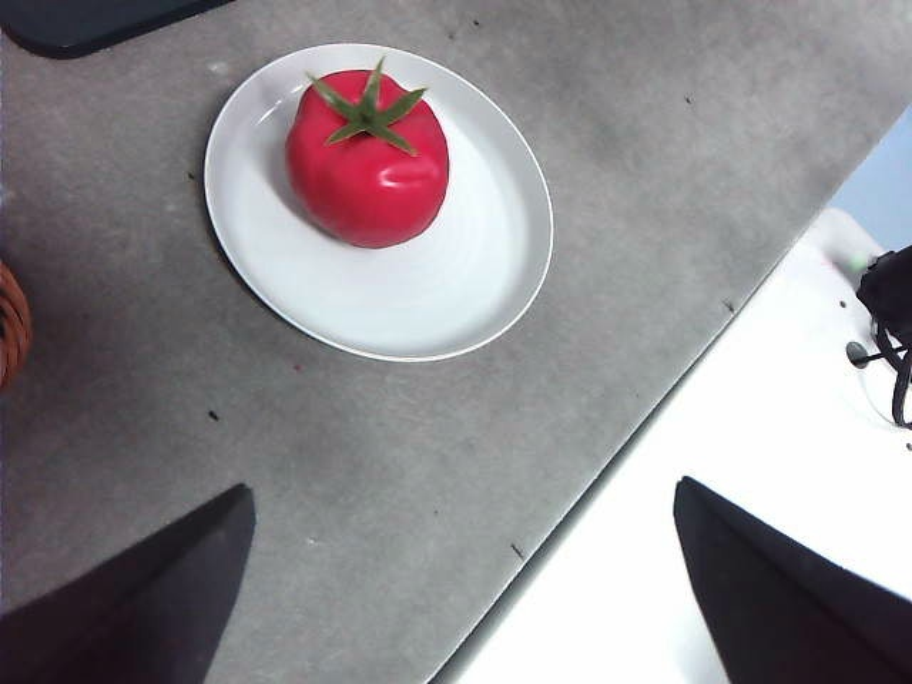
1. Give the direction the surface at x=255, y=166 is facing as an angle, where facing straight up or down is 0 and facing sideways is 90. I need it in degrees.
approximately 13 degrees
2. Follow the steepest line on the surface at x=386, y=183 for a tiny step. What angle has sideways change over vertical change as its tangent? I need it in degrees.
approximately 54 degrees
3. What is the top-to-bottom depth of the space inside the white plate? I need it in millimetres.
approximately 14 millimetres
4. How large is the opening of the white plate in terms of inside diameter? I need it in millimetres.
approximately 175 millimetres
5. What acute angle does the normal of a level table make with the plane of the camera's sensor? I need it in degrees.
approximately 63 degrees
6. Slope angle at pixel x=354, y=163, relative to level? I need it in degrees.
approximately 29 degrees
